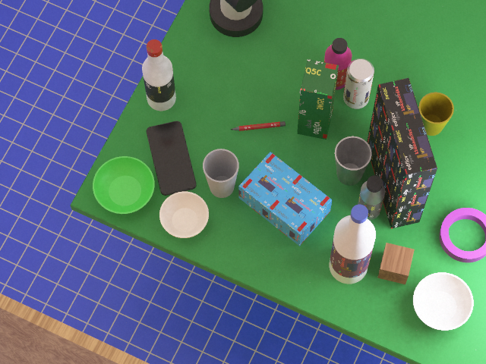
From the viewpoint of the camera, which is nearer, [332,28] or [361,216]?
[361,216]

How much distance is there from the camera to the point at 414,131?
249.1 centimetres

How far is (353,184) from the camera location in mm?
2758

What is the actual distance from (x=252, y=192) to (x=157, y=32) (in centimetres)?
105.2

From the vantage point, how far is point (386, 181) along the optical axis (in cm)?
265.6

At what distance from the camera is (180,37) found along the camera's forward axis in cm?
288.7

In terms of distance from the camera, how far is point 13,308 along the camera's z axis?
207.3cm

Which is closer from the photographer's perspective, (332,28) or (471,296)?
(471,296)

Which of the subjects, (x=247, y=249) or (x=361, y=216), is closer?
(x=361, y=216)

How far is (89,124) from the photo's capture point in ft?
11.566

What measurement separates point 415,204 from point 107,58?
48.96 inches

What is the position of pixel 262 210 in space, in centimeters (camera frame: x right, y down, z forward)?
(3.8, 5.6, 270.5)

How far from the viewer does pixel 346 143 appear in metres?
2.699

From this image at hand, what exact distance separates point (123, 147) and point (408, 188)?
0.614 metres

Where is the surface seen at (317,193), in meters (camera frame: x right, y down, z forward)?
(0.146, 0.023, 2.683)

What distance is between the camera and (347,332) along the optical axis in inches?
104.64

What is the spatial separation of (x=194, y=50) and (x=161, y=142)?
0.728ft
